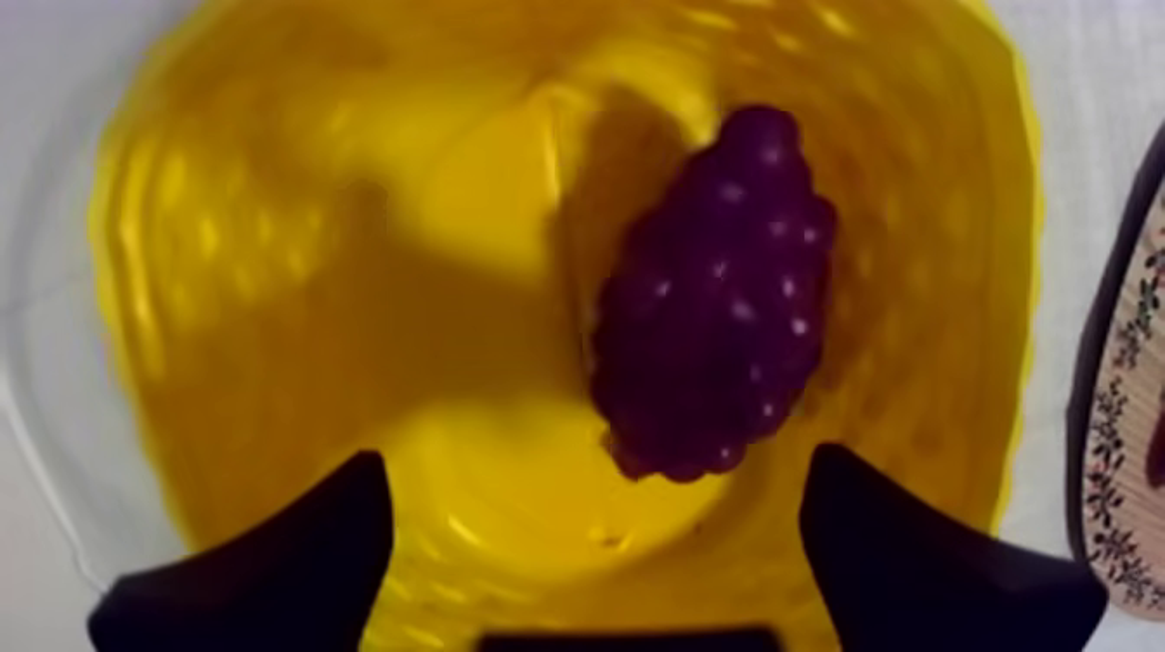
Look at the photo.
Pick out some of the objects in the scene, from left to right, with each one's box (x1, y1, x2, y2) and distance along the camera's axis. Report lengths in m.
yellow bowl: [92, 0, 1038, 650]; 0.201 m
purple grape bunch: [591, 106, 836, 482]; 0.178 m
patterned oval plate: [1068, 128, 1165, 621]; 0.220 m

